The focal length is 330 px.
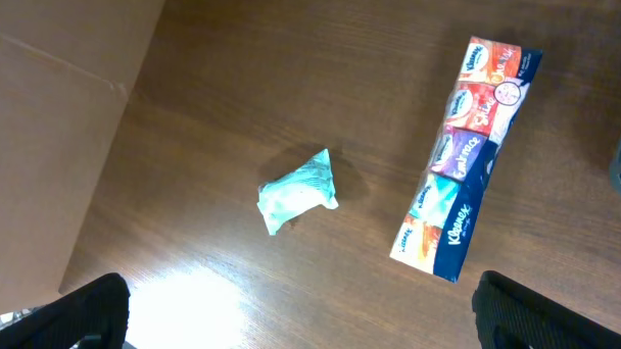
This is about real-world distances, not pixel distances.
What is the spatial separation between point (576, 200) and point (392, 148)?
0.212 metres

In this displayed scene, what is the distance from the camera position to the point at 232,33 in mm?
547

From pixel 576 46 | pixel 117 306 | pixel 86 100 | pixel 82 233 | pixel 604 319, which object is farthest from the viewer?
pixel 82 233

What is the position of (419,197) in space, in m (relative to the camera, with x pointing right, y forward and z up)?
(0.121, 0.367, -0.026)

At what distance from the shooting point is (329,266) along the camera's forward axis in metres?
0.445

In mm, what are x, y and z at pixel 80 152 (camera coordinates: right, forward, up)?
(-390, 562, 37)

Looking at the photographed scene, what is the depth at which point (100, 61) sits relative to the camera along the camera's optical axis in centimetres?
54.1

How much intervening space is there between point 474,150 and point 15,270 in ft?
2.289

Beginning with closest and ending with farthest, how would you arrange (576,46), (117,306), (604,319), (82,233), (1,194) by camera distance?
(117,306), (604,319), (576,46), (1,194), (82,233)

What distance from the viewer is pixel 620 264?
34.2cm

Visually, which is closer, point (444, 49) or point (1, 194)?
point (444, 49)

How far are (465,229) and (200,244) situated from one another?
37.8 cm

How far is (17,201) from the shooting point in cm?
50.3

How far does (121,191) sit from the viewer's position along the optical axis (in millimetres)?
585

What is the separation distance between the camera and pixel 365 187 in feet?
1.453

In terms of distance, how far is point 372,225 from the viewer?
43.3 centimetres

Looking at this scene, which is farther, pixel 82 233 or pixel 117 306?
pixel 82 233

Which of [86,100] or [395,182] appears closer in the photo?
[395,182]

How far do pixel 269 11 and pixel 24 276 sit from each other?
0.592m

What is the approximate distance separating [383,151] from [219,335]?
0.357m

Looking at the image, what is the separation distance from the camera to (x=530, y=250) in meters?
0.370

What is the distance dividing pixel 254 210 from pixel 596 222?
1.370 ft

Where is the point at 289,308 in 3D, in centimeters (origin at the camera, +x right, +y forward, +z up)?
(-2.9, 45.6, -18.5)
